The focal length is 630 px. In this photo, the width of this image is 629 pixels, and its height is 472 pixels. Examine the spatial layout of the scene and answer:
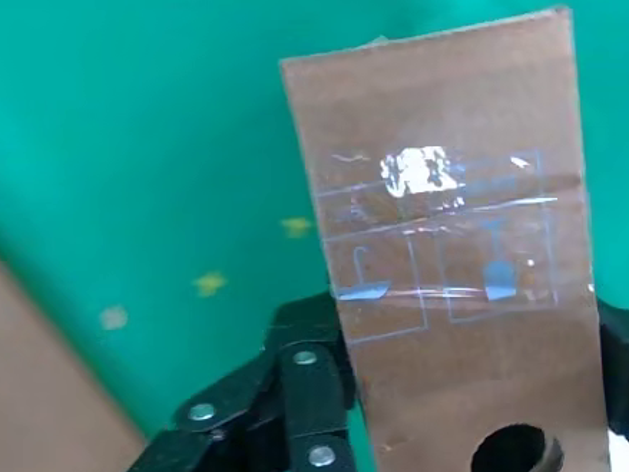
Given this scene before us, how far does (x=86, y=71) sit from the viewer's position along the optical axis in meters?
0.370

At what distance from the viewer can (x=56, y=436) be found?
42.4cm

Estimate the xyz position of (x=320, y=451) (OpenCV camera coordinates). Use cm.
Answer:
(0.1, 3.4, 9.9)

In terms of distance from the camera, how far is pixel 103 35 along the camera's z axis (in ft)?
1.196

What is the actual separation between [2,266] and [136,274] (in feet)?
0.258

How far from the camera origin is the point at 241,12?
357mm

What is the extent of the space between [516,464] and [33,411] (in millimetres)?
363

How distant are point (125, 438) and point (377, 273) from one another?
356 millimetres

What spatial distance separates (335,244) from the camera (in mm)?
125

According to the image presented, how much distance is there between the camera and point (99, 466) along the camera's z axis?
1.413 ft

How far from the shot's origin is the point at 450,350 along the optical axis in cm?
12.8

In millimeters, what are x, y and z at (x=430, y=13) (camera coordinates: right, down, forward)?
(67, -126, 354)

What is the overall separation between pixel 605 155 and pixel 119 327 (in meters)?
0.322

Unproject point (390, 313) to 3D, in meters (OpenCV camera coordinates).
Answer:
(0.016, 0.016, 0.127)

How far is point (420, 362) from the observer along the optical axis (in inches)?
5.07

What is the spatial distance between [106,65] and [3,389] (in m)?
0.210

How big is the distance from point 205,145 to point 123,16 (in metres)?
0.079

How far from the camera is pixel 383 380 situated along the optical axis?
13.0cm
